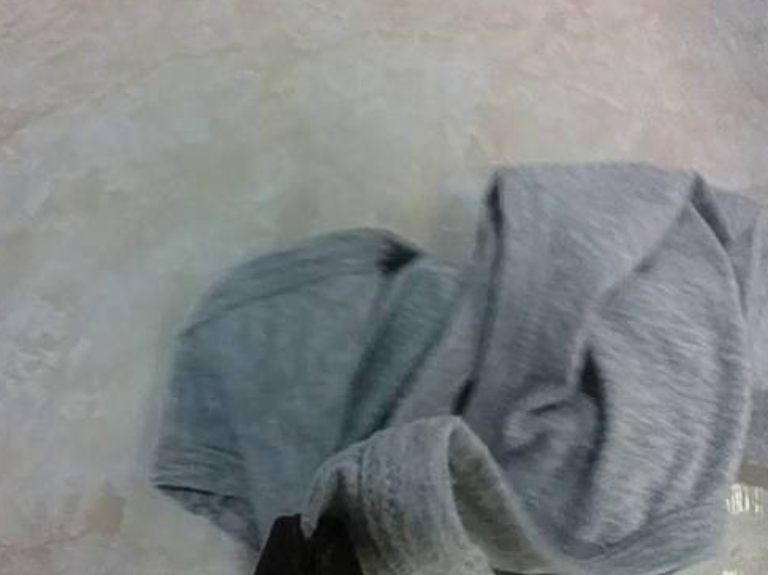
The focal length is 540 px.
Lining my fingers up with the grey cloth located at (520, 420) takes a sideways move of 70 millimetres to the right.
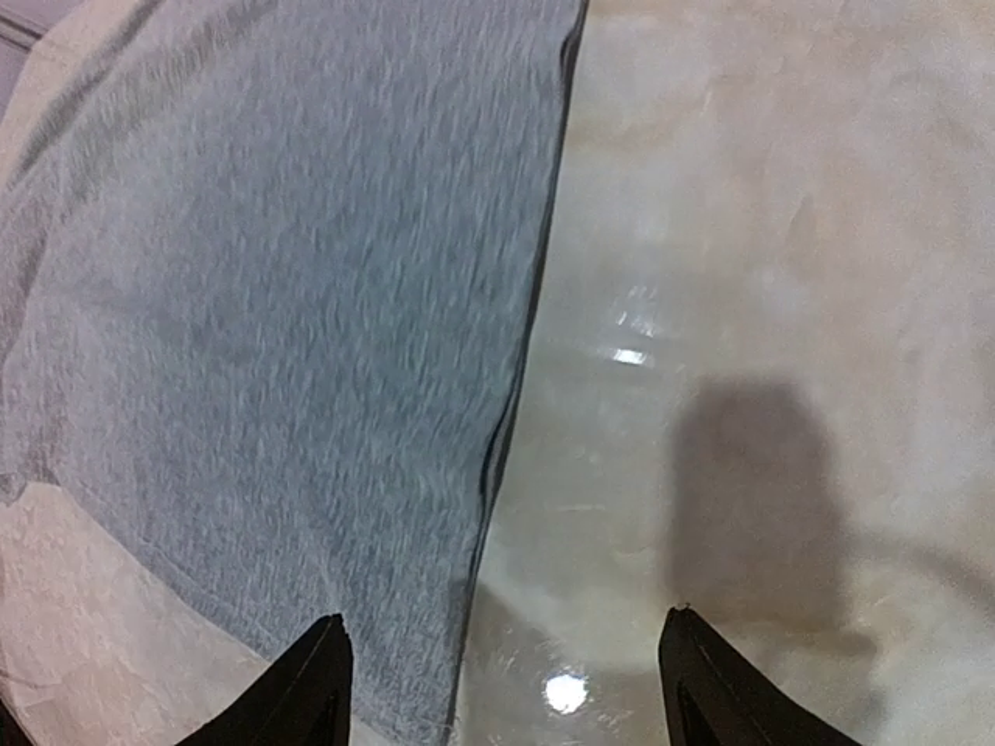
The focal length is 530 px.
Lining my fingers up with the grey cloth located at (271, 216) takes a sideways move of 85 millimetres to the left.
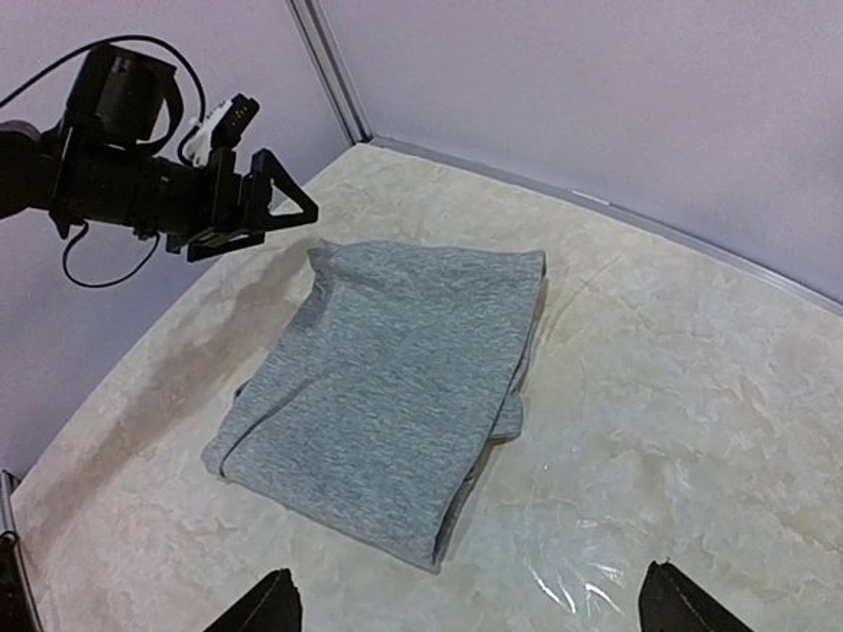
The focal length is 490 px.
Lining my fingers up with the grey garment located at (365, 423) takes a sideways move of 77 millimetres to the left.
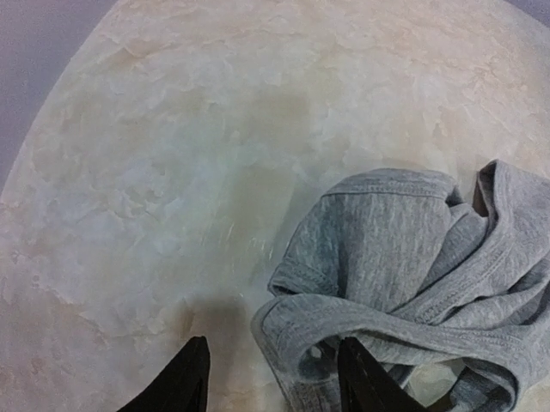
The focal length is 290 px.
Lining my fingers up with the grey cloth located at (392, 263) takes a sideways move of 53 millimetres to the right.
